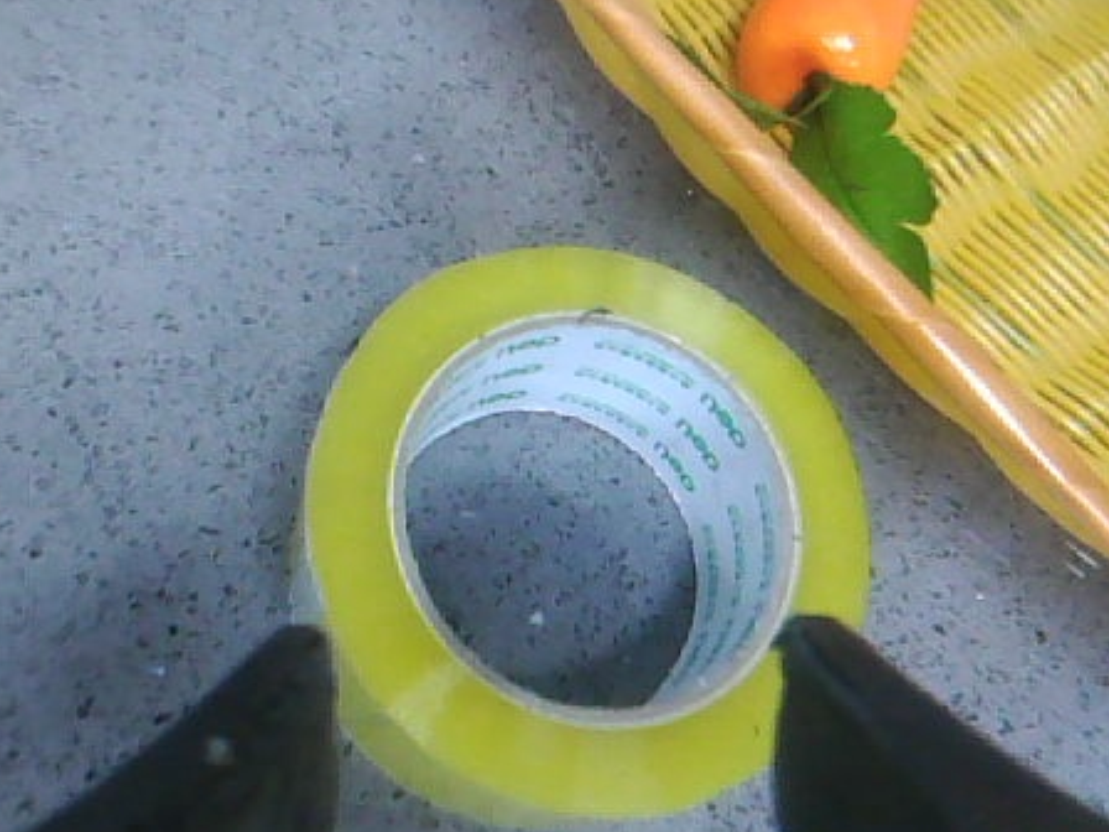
Does the tape measure less than 200 mm from side to side?
[A] No
[B] Yes

[B] Yes

